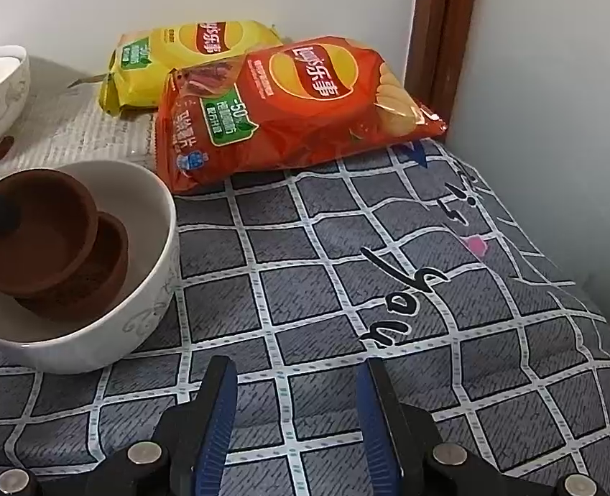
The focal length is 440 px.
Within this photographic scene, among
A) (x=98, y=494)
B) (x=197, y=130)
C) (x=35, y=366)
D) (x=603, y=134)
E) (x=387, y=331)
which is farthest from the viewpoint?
(x=603, y=134)

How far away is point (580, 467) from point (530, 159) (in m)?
0.330

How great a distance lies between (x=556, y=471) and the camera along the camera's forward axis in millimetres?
165

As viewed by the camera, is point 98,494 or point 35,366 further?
point 35,366

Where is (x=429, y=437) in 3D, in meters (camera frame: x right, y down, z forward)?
(0.026, 0.038, 0.082)

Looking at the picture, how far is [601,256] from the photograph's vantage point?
330 mm

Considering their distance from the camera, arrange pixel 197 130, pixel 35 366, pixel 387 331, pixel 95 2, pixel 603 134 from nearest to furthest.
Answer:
1. pixel 35 366
2. pixel 387 331
3. pixel 197 130
4. pixel 603 134
5. pixel 95 2

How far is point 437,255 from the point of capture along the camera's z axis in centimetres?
24.9

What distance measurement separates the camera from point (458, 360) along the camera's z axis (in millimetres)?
206

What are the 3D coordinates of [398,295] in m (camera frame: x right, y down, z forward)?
(0.050, 0.025, 0.233)

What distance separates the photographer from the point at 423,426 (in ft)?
0.282

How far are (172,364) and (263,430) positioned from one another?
0.055 m

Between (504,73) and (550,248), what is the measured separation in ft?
0.626

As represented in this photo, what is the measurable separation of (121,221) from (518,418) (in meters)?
0.237

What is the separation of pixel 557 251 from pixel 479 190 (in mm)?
141

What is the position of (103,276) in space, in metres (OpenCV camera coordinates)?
(-0.098, 0.014, 0.200)

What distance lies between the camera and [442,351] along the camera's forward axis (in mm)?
204

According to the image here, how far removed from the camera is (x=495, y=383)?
206 millimetres

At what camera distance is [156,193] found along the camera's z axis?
22.0cm

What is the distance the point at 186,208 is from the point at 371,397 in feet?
0.720

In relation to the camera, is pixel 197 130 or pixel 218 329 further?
pixel 197 130

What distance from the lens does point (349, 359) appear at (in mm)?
194

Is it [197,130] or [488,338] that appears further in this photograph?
[197,130]
